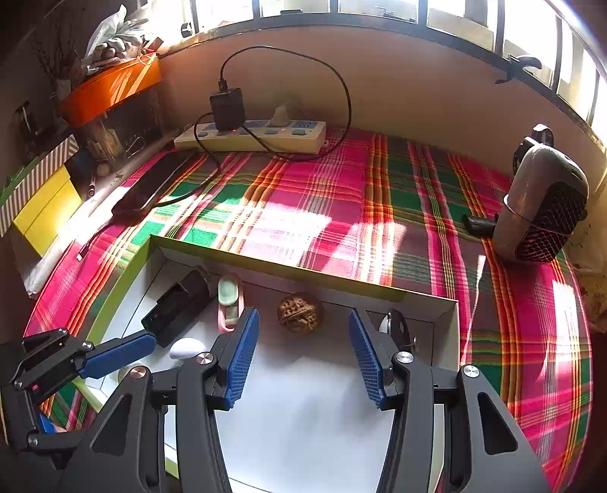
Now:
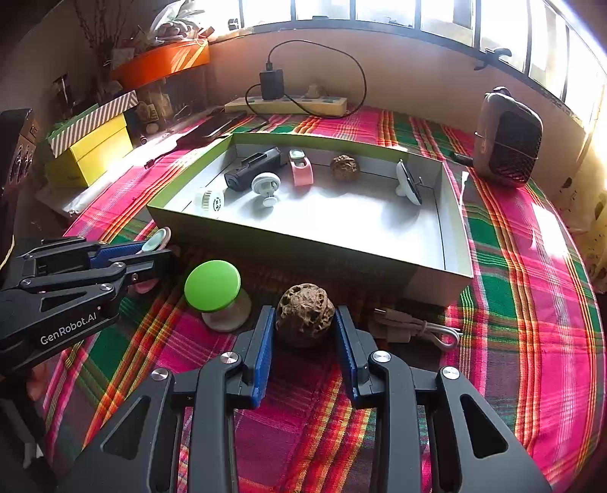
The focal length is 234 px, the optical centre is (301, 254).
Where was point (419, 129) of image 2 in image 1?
[421, 168]
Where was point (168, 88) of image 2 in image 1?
[113, 121]
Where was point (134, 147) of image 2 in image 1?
[82, 200]
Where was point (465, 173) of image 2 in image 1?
[481, 259]
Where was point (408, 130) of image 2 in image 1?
[407, 174]
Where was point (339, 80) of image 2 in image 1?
[317, 94]
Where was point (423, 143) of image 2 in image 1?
[427, 199]
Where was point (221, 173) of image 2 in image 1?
[146, 295]
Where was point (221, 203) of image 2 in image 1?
hidden
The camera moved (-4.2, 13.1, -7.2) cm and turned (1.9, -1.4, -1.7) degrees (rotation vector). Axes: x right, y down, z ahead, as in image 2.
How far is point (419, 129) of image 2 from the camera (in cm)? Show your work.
In image 1: (421, 168)
Lens distortion: too large to triangulate
Estimated depth ≈ 36.2 cm
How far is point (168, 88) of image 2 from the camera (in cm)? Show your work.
In image 1: (113, 121)
Lens distortion: too large to triangulate
Estimated depth ≈ 38.0 cm
